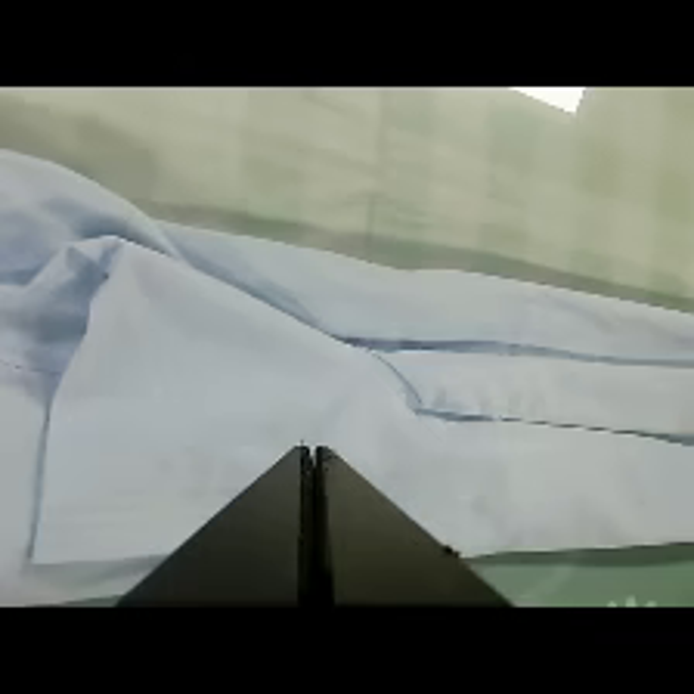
Give me the difference in range between the point at (587, 333) and the point at (376, 147), the first being farther. Measure in cm. Answer in JSON.
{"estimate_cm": 7.2}
What distance is there between the point at (549, 478) and the point at (686, 206), in cm? Answer in JSON.
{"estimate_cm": 23.0}
Depth estimate for the point at (134, 466), please. Measure in cm. Answer in JSON.
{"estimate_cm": 33.6}
Which is nearer in depth, the point at (72, 168) or the point at (549, 478)? Answer in JSON.
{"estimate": "point at (72, 168)"}
What's the depth of the point at (686, 206) in this frame, in cm? Answer in JSON.
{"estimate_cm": 53.4}
what's the real distance the point at (587, 333) to the point at (376, 147)
Measure in cm. Answer in JSON.
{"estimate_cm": 18.8}
Could you estimate how far the point at (562, 401) is from the camera, in cm? Answer in JSON.
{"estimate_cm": 47.3}
